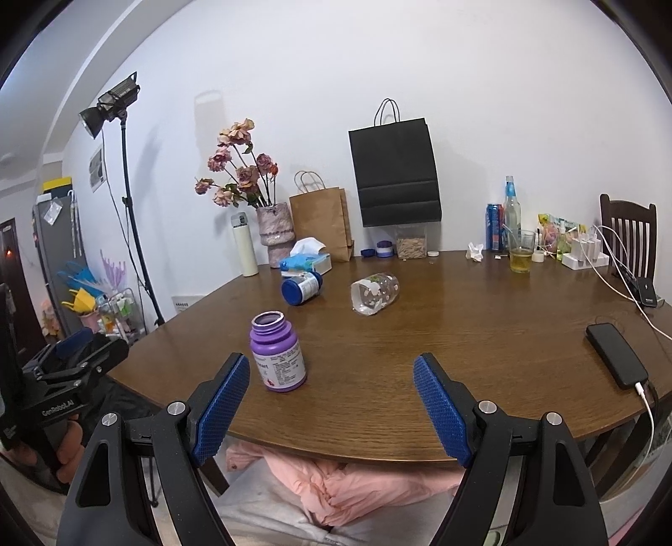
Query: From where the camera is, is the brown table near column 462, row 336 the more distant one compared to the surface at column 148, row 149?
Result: No.
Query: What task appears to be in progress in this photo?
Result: A gripper with open jaws appears to be positioned to pick up or sort containers.
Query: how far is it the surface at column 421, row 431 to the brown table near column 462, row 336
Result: 19.7 centimeters.
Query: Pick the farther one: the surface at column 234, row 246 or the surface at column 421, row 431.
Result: The surface at column 234, row 246.
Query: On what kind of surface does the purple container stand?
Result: A brown wooden tabletop
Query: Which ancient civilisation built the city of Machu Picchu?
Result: The Inca civilisation
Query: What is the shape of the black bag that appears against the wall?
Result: The black bag is roughly rectangular, with looped handles at the top.
